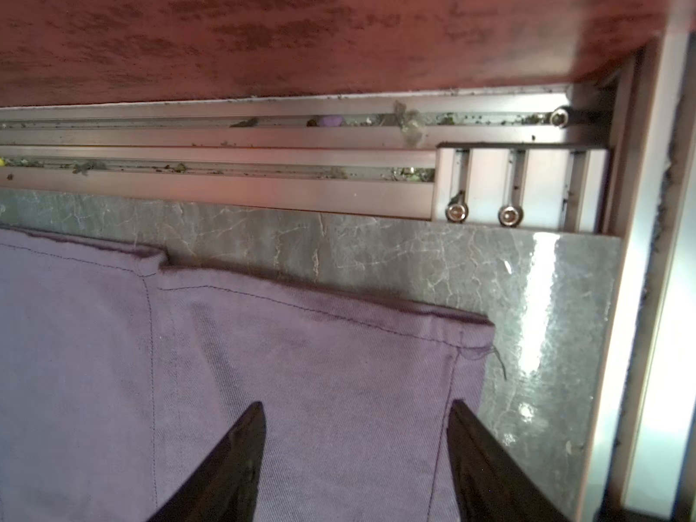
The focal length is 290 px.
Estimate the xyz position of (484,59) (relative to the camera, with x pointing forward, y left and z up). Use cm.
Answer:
(15.1, -7.2, 9.9)

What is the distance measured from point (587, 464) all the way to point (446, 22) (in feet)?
0.713

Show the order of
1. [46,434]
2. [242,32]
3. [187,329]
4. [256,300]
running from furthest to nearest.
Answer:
[46,434] > [187,329] > [256,300] > [242,32]

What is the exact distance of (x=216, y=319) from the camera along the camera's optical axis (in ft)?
0.688

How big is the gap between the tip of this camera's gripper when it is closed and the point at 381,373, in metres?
0.088

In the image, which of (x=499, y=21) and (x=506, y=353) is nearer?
(x=499, y=21)

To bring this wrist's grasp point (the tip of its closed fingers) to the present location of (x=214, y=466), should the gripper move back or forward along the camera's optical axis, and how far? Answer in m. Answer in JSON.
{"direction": "back", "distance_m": 0.026}

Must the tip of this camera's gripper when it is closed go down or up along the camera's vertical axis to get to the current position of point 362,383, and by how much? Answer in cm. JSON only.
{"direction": "down", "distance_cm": 2.3}

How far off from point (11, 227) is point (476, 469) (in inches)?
14.83

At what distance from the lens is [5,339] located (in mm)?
277

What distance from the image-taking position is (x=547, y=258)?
14.8 centimetres

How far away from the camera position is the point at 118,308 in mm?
234

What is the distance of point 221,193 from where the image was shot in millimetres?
212

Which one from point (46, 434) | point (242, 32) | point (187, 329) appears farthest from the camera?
point (46, 434)

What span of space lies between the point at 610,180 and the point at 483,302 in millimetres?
86

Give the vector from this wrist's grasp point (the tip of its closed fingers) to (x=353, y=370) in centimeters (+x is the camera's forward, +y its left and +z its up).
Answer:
(9.0, -0.1, -1.5)

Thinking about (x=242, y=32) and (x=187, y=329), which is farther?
(x=187, y=329)

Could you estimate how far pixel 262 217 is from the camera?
0.189m

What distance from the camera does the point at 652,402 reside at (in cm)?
14.3

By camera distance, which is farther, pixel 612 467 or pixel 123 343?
pixel 123 343

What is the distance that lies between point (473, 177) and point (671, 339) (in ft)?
0.387

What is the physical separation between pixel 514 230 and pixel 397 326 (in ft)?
0.256

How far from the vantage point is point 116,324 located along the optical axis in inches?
9.32

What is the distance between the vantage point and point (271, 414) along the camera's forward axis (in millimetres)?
208

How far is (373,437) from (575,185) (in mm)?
180

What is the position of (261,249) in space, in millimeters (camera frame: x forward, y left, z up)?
(193, 56, 7)

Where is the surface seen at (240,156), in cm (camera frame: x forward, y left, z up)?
(20.9, 7.6, 6.9)
